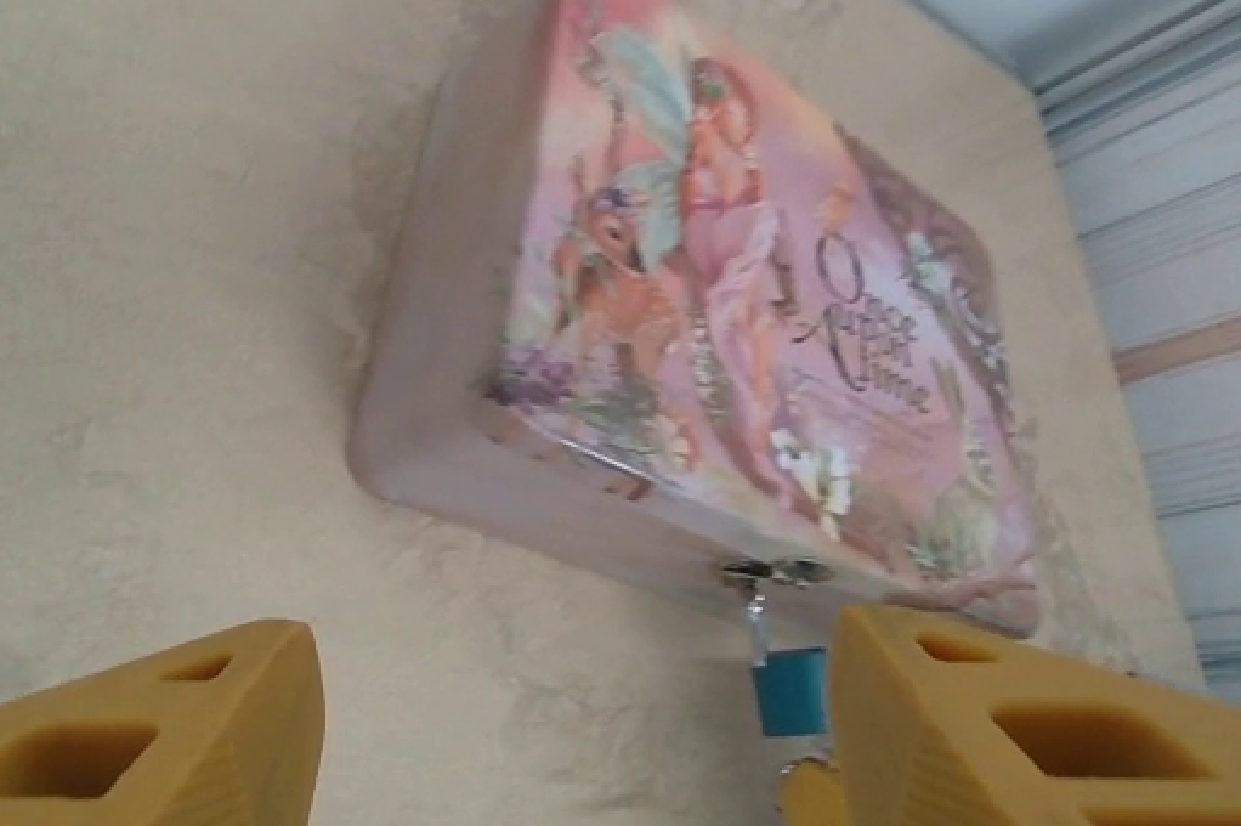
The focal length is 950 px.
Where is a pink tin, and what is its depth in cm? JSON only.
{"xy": [683, 343], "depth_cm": 27.2}
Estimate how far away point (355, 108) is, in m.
0.337
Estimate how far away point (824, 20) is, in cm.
59.8
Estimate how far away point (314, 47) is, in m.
0.334
